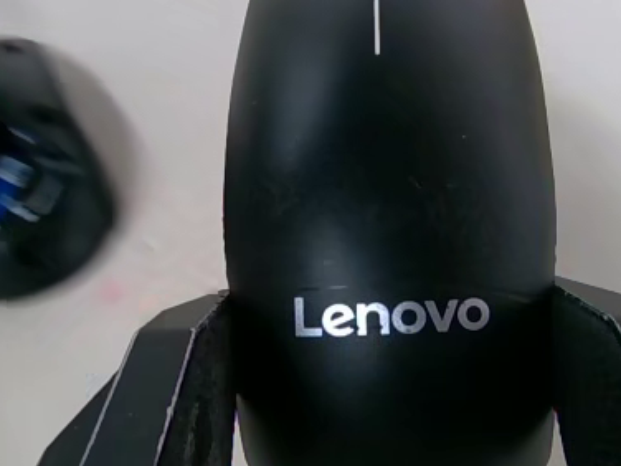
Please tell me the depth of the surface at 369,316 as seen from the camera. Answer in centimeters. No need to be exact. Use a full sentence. The z-distance from the camera to the surface at 369,316 is 8 centimeters.
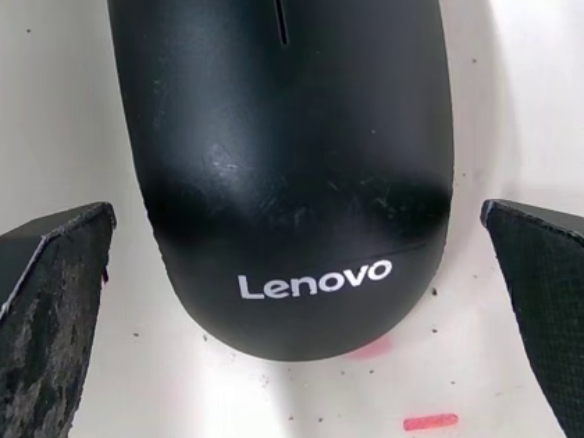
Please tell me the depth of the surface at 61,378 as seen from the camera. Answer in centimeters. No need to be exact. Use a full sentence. The z-distance from the camera to the surface at 61,378 is 7 centimeters.
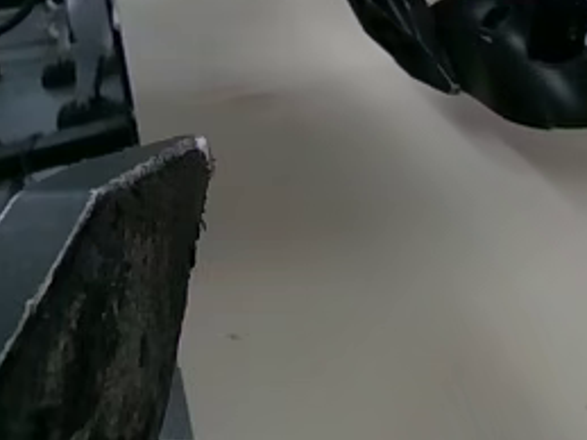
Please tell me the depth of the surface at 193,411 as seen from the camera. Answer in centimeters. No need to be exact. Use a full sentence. The z-distance from the camera to the surface at 193,411 is 23 centimeters.
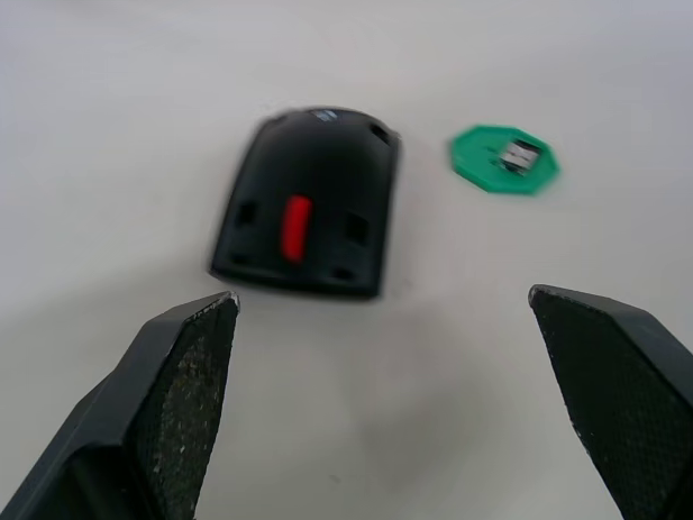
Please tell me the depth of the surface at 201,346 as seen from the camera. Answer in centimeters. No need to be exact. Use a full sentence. The z-distance from the camera to the surface at 201,346 is 8 centimeters.
